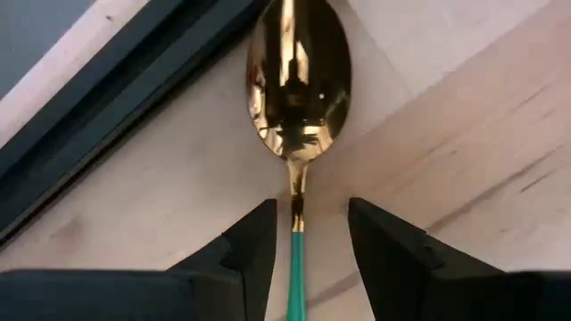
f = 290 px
sideways and up-down end effector shift to the spoon near (297, 80) ... 0.7 cm to the left and 4.9 cm up
